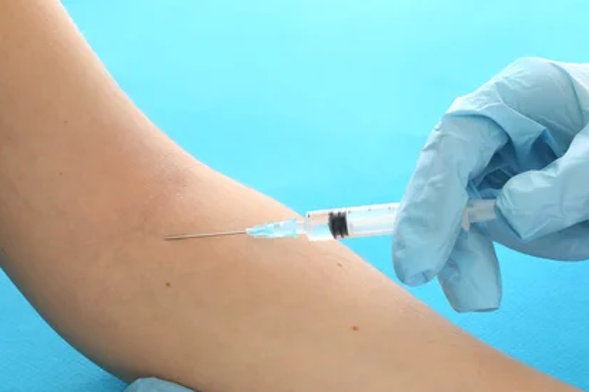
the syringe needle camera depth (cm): 45.3
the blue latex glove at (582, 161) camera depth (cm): 41.6
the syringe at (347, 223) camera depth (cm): 42.3
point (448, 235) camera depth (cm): 41.4
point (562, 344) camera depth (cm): 52.3
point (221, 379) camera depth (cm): 44.3
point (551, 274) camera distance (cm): 55.3
